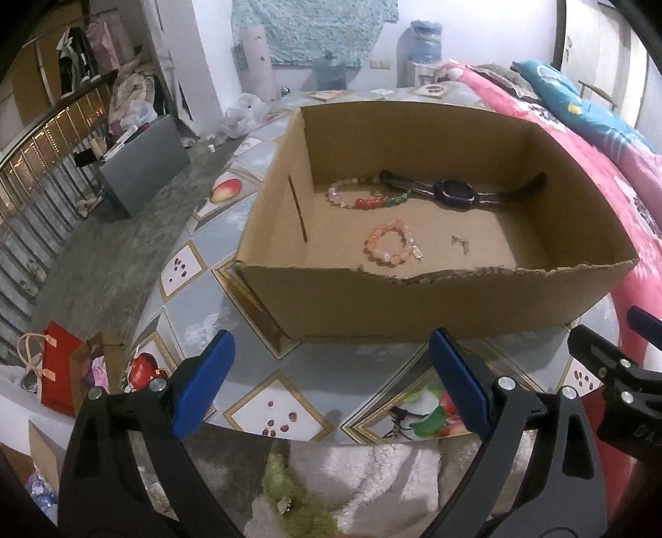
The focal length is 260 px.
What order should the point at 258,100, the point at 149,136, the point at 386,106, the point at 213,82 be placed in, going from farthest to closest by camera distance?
the point at 258,100
the point at 213,82
the point at 149,136
the point at 386,106

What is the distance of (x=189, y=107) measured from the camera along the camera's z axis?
4.741 ft

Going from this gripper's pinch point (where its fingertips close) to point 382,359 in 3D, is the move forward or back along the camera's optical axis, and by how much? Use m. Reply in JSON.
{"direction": "forward", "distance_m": 0.062}

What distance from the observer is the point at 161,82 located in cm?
119.4

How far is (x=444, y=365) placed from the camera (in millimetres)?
91

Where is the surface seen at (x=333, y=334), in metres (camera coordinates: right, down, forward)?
(0.000, 0.053, 0.184)

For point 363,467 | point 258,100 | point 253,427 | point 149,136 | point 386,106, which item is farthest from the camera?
point 258,100

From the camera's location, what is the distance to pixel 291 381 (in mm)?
188

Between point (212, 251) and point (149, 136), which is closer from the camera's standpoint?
point (212, 251)

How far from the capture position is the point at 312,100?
56.5 cm

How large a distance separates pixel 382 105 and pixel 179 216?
1.204 metres

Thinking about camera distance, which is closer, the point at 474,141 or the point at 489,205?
the point at 474,141

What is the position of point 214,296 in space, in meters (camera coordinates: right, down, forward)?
(-0.124, 0.034, 0.244)

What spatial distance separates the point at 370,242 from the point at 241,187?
0.717 feet

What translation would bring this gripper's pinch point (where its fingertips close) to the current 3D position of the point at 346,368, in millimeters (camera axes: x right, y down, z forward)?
(11, 50, 61)

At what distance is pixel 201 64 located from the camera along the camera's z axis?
1.174m

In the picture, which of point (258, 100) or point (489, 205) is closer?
point (489, 205)

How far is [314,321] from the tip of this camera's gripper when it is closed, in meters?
0.035

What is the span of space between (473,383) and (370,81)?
7.917 feet

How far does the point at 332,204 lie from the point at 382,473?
0.928 ft

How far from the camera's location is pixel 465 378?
2.88 inches

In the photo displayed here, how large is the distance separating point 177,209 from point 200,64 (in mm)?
1093

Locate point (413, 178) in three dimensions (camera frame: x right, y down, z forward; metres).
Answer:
(0.106, -0.110, 0.307)

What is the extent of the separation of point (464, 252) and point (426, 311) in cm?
14.1

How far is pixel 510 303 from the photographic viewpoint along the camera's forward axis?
129 millimetres

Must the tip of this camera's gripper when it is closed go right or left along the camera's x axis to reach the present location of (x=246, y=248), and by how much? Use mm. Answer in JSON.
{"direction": "left", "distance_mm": 43}

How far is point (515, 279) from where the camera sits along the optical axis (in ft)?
0.344
